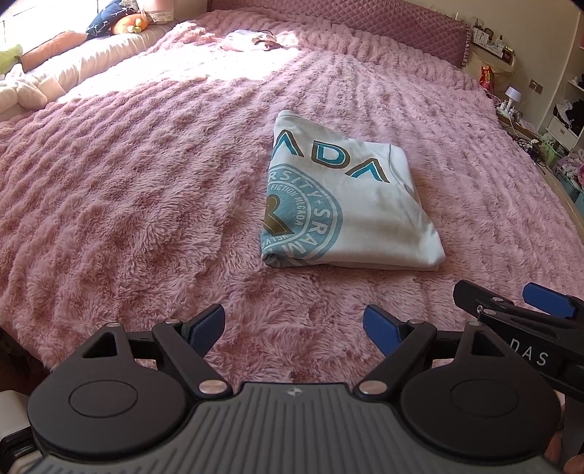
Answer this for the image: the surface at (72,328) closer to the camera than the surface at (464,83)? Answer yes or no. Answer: Yes.
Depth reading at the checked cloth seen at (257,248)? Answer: I don't see the checked cloth anywhere in the frame.
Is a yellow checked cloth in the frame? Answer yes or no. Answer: No.
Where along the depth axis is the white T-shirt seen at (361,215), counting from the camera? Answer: 344 mm, roughly.
